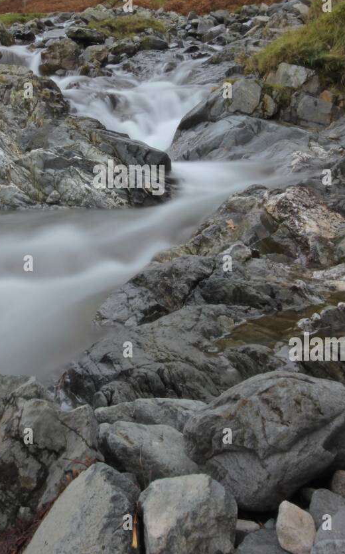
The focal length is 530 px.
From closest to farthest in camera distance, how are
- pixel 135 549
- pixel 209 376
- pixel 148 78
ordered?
pixel 135 549 → pixel 209 376 → pixel 148 78

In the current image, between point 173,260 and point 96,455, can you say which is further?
point 173,260

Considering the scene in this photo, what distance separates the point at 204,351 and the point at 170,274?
4.57 ft

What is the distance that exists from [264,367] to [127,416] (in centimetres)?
125

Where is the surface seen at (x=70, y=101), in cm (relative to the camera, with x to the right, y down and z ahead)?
(-299, -514, 1489)

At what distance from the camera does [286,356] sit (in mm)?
4467

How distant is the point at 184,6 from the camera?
27.4 meters

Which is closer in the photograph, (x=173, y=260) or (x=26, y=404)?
(x=26, y=404)

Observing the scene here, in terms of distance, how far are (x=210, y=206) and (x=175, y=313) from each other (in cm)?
463

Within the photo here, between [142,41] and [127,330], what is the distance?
61.1 feet

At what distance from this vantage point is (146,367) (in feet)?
14.6

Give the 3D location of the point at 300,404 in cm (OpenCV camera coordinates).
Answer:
(68, 67, 302)

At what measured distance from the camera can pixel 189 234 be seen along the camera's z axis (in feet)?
27.7

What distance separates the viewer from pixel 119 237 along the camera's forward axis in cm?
872

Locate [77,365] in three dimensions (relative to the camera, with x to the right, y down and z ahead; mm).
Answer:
(-840, 772, 4739)

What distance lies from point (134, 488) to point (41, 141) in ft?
32.3

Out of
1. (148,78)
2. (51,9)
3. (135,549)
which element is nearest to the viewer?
(135,549)

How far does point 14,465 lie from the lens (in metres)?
3.06

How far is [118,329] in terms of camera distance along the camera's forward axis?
566 centimetres

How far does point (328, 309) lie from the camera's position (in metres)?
4.98

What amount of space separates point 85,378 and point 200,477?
199 cm

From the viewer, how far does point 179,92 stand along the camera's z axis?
15965mm

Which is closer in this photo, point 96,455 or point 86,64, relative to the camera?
point 96,455
